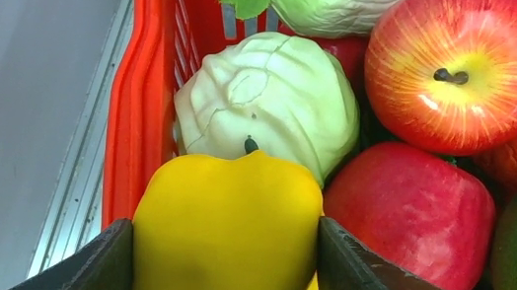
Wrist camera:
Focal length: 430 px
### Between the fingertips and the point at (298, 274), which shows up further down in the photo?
The point at (298, 274)

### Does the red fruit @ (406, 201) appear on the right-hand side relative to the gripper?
Yes

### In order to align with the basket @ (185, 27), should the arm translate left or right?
left

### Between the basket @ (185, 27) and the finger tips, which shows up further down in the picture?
The finger tips

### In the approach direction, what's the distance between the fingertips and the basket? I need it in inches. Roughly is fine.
5

